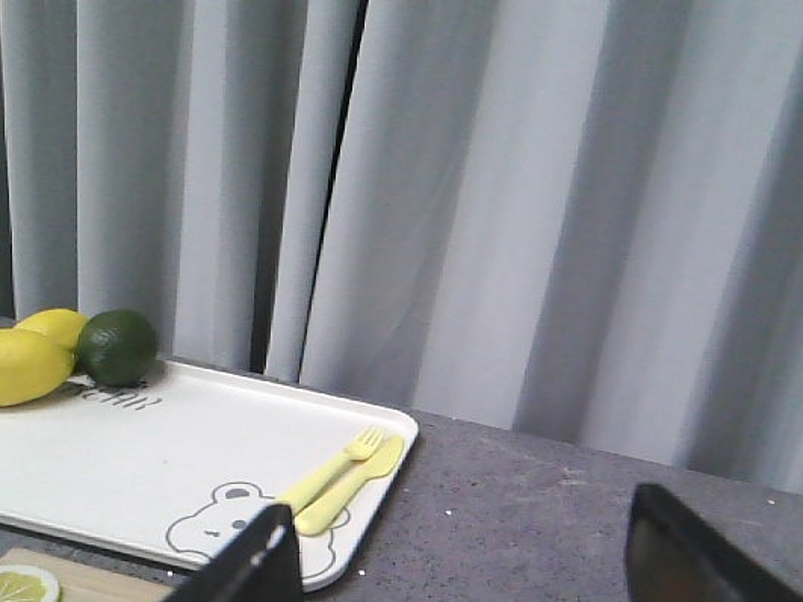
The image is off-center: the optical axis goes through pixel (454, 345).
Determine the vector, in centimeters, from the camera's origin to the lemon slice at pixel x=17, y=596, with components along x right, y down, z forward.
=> (-23.5, 13.5, 40.3)
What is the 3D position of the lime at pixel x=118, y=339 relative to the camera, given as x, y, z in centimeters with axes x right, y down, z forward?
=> (-29.2, -0.5, 64.9)
